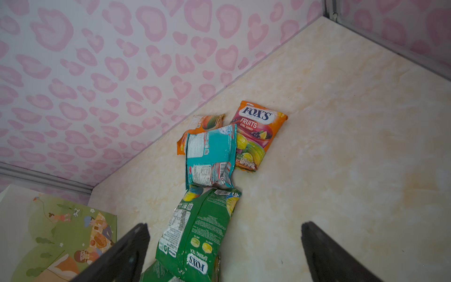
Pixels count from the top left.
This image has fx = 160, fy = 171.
At a constant speed, which of the orange packet @ (205,123) or the green packet @ (195,232) would the camera reach later if heading straight for it?
the orange packet
Could a small rightward step, from the camera's view, help line the gripper up with the green packet @ (195,232)?
no
